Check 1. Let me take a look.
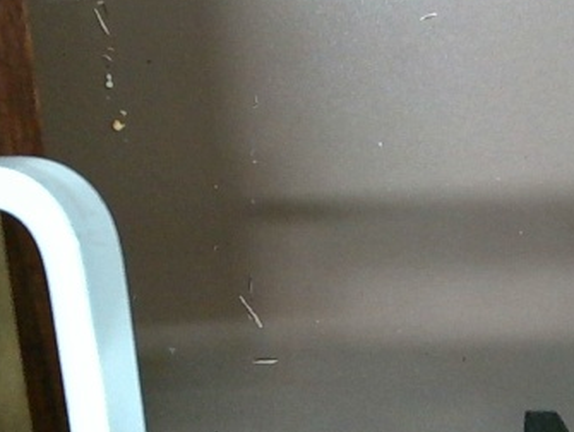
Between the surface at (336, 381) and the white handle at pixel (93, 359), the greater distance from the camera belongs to the surface at (336, 381).
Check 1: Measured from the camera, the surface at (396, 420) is 30.5 centimeters away.
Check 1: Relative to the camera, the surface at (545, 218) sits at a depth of 26.8 centimeters.
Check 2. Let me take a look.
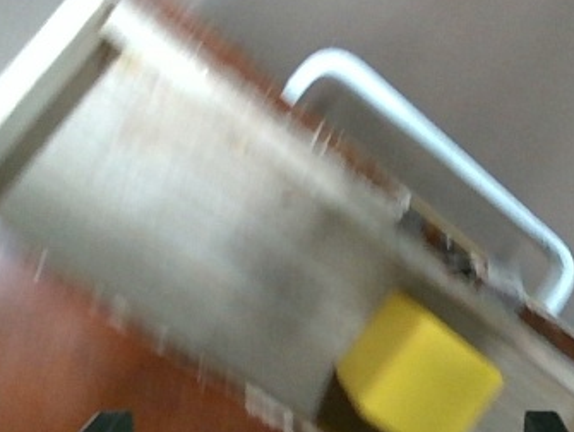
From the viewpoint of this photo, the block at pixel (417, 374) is 28.4 centimeters away.
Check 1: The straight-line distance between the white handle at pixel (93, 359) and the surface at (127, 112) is 19.9 centimeters.
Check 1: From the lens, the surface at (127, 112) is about 30.3 centimeters away.
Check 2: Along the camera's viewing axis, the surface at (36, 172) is 27.6 centimeters out.
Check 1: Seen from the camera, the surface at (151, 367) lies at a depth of 32.9 centimeters.
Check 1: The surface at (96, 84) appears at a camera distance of 30.4 centimeters.
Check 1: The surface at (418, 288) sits 28.9 centimeters from the camera.
